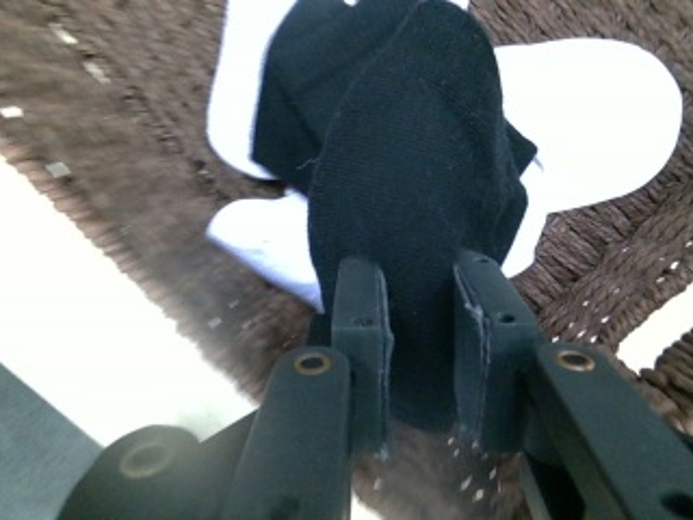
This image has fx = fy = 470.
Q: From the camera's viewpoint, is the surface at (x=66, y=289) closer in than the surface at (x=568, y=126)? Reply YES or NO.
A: NO
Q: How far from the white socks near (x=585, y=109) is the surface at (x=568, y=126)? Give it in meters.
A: 0.011 m
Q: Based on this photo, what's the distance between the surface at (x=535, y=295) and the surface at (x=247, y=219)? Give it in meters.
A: 0.152 m
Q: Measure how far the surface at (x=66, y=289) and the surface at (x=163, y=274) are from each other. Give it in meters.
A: 0.164 m
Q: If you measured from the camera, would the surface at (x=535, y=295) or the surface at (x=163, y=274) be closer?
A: the surface at (x=163, y=274)
